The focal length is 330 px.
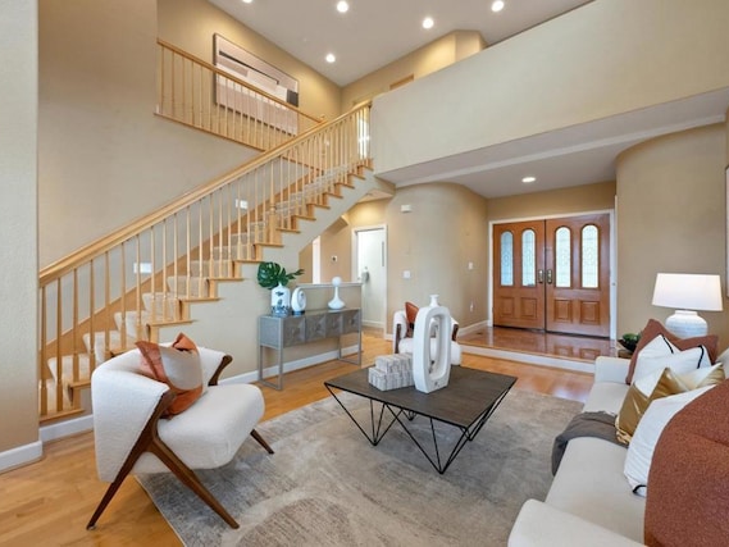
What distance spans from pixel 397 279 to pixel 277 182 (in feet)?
8.61

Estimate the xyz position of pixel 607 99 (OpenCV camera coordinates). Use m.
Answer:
(2.36, -1.70, 3.28)

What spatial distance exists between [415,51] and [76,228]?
6.14 meters

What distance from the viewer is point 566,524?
0.88 m

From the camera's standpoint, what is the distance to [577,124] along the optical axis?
346 cm

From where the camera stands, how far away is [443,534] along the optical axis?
1.52 meters

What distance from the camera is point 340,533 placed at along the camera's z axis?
1.52 meters

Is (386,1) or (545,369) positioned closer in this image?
(545,369)

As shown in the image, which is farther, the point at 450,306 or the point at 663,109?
the point at 450,306

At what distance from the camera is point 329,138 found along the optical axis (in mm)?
4830

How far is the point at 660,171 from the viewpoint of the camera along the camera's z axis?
3.64m

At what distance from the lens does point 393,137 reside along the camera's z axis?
16.1 feet

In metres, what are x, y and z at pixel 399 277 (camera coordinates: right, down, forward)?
(0.61, 0.07, 5.92)

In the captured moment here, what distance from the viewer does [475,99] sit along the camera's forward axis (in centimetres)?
408

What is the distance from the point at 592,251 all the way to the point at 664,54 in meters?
3.27

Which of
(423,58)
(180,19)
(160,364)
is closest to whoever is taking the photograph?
(160,364)

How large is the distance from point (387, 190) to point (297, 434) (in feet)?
13.8

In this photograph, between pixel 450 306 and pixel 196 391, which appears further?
pixel 450 306

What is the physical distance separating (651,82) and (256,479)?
4500 millimetres

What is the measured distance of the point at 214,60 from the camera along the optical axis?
5.14m

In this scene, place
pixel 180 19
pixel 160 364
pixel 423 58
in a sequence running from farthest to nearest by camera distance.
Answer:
pixel 423 58, pixel 180 19, pixel 160 364

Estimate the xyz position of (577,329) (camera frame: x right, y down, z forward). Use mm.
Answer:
(3625, 965, 5741)

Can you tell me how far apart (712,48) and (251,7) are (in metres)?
5.68
